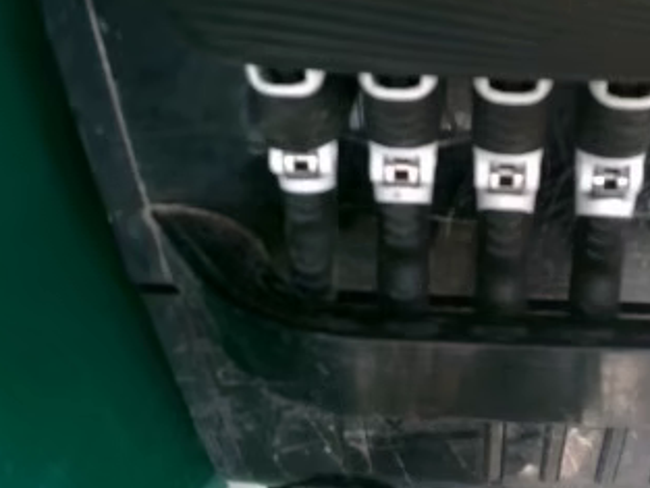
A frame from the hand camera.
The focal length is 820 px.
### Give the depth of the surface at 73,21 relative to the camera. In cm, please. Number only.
15.1

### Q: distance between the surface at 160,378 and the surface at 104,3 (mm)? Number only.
128

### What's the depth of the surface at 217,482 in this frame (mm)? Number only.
291

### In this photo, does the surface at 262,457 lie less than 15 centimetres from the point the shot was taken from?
No

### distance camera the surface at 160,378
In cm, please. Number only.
24.3

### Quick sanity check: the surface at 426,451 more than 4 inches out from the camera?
Yes

